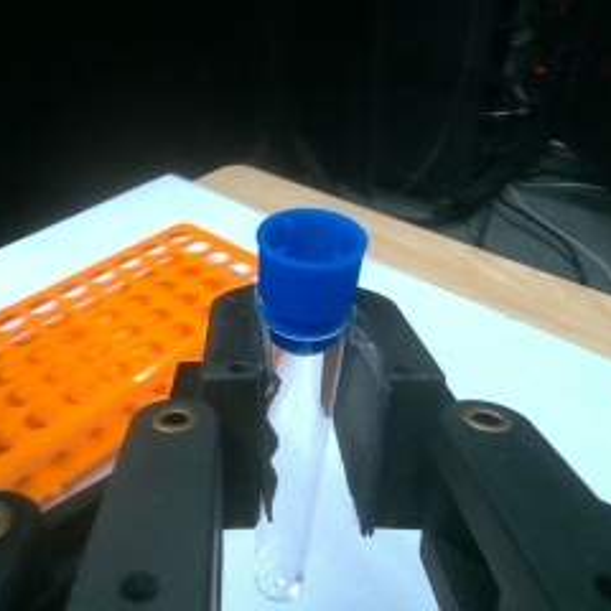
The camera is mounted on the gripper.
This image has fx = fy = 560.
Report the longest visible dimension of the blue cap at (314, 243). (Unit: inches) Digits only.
0.7

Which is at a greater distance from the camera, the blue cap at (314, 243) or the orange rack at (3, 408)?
orange rack

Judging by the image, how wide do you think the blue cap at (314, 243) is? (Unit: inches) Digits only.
0.5

